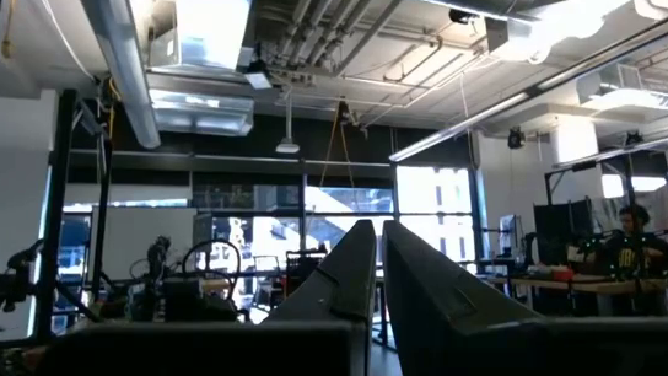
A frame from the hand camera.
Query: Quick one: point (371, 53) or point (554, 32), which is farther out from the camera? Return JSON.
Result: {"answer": "point (371, 53)"}
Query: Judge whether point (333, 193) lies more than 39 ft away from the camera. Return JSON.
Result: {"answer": false}
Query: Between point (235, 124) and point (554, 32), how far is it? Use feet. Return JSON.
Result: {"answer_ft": 10.5}
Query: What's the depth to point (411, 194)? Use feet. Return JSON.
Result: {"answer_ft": 16.8}
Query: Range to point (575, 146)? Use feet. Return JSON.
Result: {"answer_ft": 15.4}
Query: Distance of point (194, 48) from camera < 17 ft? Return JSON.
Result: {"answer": true}
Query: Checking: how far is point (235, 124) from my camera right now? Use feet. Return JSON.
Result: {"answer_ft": 14.6}
